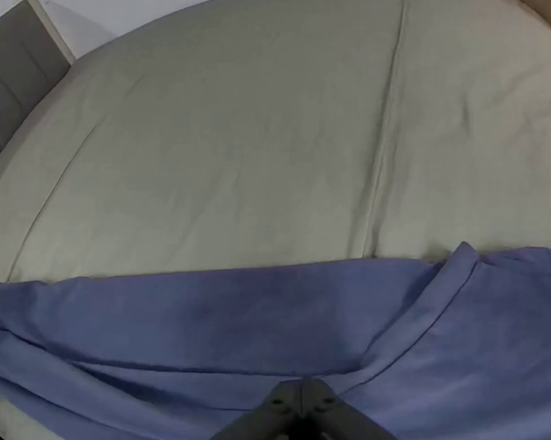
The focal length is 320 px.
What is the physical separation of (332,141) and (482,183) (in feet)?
0.513

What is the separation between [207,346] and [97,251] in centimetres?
19.4

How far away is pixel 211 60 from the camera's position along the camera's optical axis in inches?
21.14

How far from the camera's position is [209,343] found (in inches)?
8.99

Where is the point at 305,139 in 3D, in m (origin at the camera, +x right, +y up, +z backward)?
(0.031, 0.087, -0.337)

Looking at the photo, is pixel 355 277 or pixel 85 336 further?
pixel 85 336

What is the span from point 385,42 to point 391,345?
449 millimetres

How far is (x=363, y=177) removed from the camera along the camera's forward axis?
28.7cm

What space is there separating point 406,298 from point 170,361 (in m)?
0.187

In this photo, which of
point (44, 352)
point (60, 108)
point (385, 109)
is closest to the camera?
point (44, 352)

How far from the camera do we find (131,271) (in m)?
0.298

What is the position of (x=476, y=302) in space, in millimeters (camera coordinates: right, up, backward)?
(143, -56, -191)

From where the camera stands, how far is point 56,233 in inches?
14.89

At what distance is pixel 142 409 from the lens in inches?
7.95

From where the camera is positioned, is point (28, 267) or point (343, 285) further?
point (28, 267)

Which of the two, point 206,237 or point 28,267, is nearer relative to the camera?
point 206,237

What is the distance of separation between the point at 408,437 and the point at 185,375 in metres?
0.166

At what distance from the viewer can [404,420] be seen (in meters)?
0.164

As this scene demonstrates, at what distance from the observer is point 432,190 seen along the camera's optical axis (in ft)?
0.852

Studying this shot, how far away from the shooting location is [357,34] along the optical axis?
0.466m

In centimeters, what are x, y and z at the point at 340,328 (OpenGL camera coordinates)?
(4.5, -7.6, -21.0)

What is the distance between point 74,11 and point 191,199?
118.1cm

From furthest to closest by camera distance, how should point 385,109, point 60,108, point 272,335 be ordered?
point 60,108 > point 385,109 > point 272,335
